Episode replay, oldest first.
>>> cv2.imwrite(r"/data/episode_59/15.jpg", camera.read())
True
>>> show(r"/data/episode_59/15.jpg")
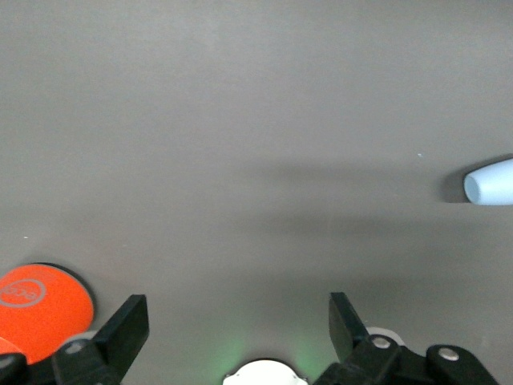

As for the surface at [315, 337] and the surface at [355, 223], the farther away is the surface at [315, 337].
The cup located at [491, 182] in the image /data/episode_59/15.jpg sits 48.1cm from the camera.
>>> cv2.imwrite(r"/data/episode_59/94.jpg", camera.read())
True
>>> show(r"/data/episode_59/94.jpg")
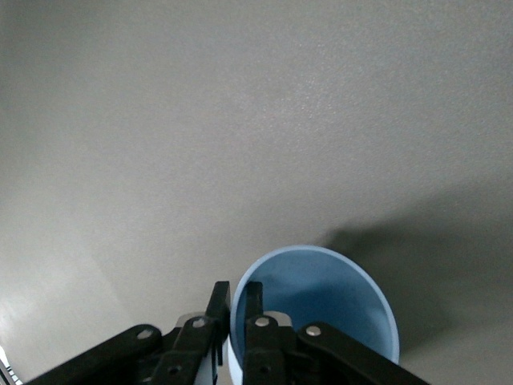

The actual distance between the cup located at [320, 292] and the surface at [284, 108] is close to 11.0cm.
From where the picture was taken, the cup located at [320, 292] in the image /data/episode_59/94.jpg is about 18.5cm away.
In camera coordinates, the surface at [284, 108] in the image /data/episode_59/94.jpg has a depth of 17.7cm.
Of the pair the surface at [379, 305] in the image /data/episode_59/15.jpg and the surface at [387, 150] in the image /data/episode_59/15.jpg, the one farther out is the surface at [379, 305] in the image /data/episode_59/15.jpg.
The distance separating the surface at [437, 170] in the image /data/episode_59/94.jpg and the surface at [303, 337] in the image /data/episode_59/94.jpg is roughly 9.9cm.
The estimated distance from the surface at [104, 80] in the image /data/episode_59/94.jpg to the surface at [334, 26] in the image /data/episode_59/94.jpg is 19.4cm.
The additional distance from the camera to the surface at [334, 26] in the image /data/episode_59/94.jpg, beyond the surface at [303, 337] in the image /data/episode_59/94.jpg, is 4.0cm.
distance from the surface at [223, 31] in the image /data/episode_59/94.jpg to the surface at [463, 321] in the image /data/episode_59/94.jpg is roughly 20.8cm
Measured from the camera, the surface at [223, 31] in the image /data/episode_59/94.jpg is 18.1cm away.
